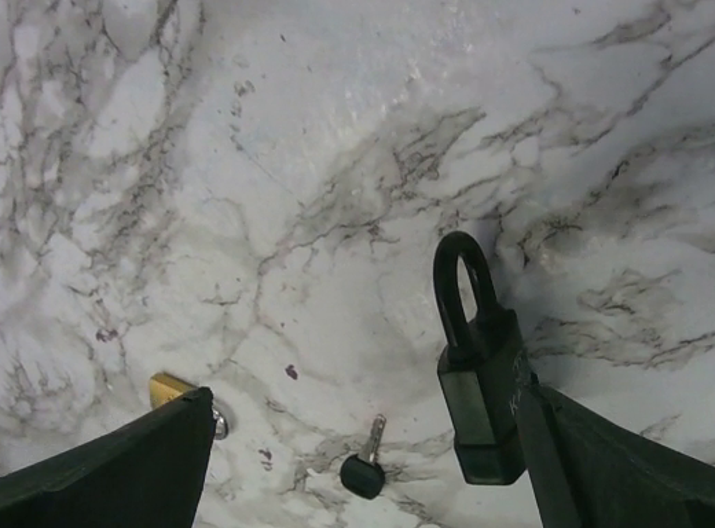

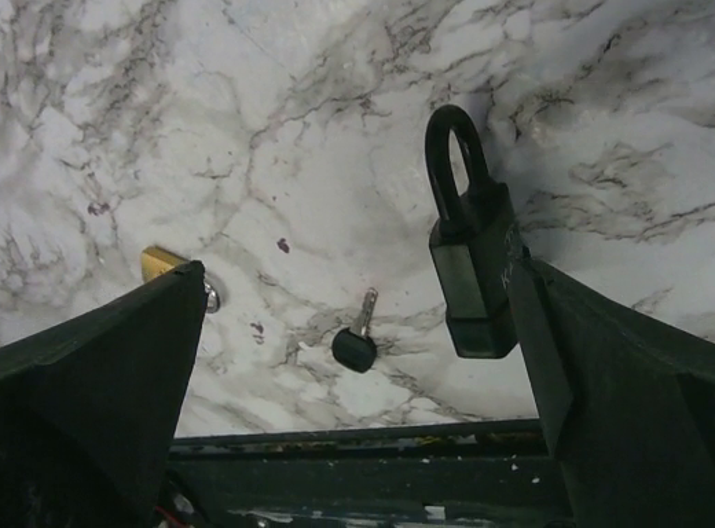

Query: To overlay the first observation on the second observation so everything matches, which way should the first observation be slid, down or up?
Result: up
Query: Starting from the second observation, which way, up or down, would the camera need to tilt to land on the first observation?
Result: up
